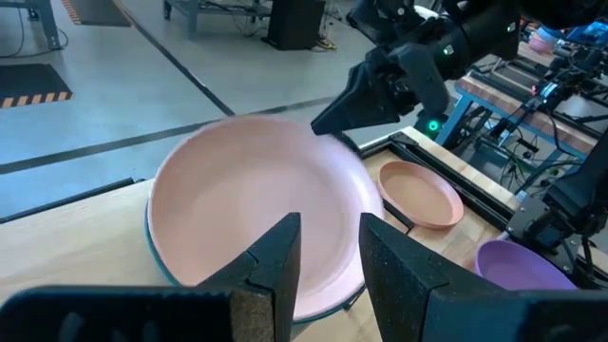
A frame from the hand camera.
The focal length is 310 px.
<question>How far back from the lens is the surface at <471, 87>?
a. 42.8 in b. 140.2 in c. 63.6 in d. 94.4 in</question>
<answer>c.</answer>
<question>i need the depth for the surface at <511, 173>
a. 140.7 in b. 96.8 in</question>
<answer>b.</answer>
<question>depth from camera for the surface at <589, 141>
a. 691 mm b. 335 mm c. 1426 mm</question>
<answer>c.</answer>
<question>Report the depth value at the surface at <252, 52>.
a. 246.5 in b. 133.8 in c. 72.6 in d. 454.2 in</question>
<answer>b.</answer>
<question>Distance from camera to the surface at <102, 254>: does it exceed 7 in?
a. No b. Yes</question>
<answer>b.</answer>
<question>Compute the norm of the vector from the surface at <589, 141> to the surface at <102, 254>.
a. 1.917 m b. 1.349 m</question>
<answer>a.</answer>
